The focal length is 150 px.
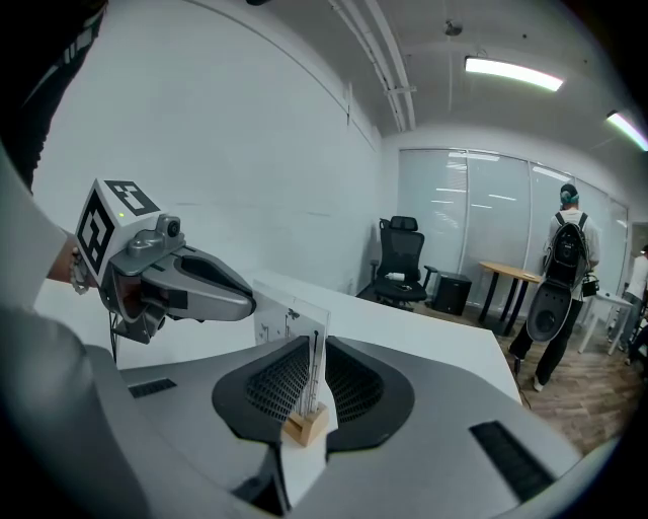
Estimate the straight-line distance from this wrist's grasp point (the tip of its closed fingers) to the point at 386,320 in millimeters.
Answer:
368

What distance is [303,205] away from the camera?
0.901 metres

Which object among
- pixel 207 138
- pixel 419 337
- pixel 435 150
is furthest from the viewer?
pixel 435 150

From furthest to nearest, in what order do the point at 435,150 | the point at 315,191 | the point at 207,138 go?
the point at 435,150, the point at 315,191, the point at 207,138

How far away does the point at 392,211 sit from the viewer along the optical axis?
215.3 cm

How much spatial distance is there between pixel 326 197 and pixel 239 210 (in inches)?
26.63

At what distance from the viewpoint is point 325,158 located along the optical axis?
3.227 feet

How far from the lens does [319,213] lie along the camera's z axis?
1045 mm

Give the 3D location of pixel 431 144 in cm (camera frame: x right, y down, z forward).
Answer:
(159.5, -171.2, 161.8)

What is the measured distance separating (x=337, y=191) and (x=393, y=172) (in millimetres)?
1472

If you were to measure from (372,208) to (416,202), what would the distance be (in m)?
0.741

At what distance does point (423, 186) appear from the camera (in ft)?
6.070

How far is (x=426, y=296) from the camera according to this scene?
1.178m

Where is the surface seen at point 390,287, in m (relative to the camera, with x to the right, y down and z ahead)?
(0.665, 0.246, 1.413)

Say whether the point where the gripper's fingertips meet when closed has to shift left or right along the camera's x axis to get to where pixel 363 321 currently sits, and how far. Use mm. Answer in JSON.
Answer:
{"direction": "right", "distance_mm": 123}

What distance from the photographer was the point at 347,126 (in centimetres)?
113.9

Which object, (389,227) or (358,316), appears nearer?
(358,316)

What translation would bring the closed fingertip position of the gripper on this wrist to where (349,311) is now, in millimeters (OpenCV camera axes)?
(92, 99, 346)

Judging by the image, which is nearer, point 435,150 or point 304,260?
point 304,260

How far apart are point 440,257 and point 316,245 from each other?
6.406 feet

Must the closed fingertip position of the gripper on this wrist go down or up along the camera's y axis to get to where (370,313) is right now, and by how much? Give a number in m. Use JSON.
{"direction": "down", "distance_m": 0.103}

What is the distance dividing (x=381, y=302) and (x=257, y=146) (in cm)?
199.2

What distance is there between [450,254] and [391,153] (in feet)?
5.737

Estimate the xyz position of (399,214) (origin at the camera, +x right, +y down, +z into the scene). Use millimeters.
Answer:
(1173, -725, 2127)

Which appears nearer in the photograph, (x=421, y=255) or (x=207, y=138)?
(x=207, y=138)

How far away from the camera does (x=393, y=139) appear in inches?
73.98

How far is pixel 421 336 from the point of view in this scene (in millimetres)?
327
